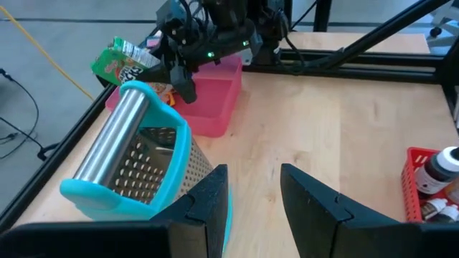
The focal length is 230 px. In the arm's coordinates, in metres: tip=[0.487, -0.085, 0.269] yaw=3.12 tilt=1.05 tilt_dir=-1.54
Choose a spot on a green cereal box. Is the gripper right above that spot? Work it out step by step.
Green cereal box: pixel (123, 60)
Spot straight below the gripper: below the image
Error right in the image ~ -0.194 m
Error up in the image ~ 0.269 m
Image right, in the arm's axes = (cos(yaw), sin(yaw)) = (cos(3.12), sin(3.12)) = (-1.000, 0.022)
Image up, in the arm's axes = (-sin(yaw), cos(yaw)) = (-0.022, -1.000)
Move = error right * image right + error up * image up = -0.194 * (-1.000, 0.022) + 0.269 * (-0.022, -1.000) = (0.188, -0.273) m
New position = tip + move = (0.487, -0.085) + (0.188, -0.273) = (0.675, -0.358) m
Length of the move = sqrt(0.188**2 + (-0.273)**2) = 0.331 m
Lined up (within 0.02 m)? 0.331 >= 0.02, so no
